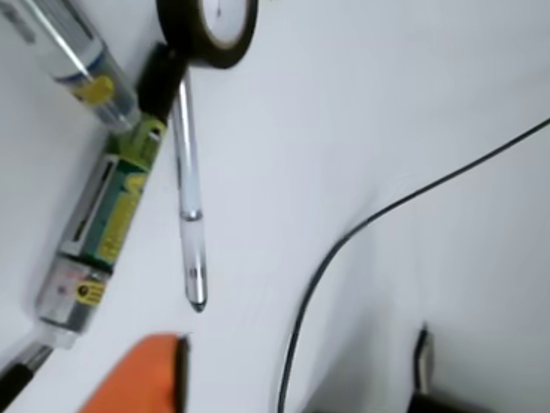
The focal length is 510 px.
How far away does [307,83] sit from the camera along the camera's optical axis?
368 millimetres

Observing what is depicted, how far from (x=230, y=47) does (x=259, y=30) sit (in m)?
0.06

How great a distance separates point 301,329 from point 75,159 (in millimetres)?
305

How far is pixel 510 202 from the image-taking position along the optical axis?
2.379 feet

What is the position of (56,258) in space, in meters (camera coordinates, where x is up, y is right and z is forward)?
(-0.020, -0.084, 0.191)

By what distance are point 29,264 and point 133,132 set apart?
0.210 feet

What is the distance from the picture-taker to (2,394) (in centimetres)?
17.5

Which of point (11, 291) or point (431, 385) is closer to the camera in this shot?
point (11, 291)

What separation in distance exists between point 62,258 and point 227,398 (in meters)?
0.20

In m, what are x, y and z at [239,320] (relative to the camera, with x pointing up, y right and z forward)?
(-0.079, -0.024, 0.345)

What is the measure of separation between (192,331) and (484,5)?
1.526 ft

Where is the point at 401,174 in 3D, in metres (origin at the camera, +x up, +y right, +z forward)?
(0.041, 0.163, 0.675)

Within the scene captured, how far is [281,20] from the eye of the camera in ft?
1.05

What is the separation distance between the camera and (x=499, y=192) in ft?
2.35

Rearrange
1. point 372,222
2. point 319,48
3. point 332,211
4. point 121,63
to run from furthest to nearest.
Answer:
point 372,222 → point 332,211 → point 319,48 → point 121,63

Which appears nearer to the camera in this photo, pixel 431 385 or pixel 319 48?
pixel 319 48

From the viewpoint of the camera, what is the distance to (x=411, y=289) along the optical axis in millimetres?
914

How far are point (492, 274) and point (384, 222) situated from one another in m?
0.30

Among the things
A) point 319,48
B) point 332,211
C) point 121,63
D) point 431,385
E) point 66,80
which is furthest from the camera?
point 431,385

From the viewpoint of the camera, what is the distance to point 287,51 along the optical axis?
33.5 cm

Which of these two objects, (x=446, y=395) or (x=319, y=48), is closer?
(x=319, y=48)

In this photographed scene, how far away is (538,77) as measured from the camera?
0.58 meters

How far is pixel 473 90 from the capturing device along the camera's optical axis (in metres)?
0.62
